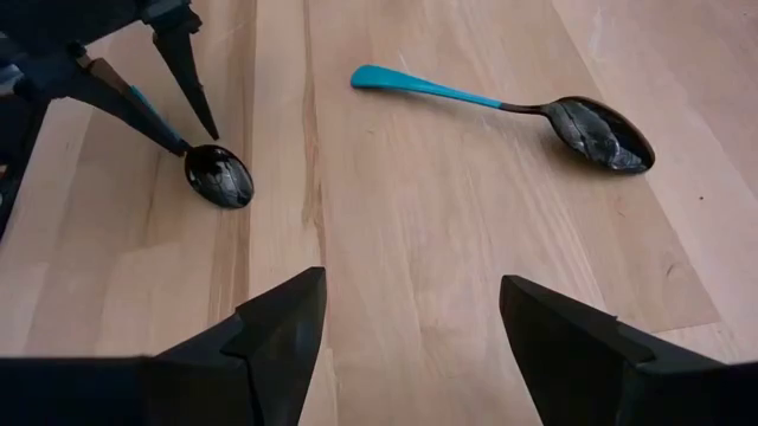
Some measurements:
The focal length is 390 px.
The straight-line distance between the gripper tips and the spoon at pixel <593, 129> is 0.17 m.
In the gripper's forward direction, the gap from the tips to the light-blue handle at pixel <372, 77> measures 0.19 m.
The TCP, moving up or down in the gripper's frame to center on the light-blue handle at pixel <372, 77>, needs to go 0.05 m up.
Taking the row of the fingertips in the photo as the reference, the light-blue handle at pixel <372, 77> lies above it.
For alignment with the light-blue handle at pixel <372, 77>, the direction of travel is left.
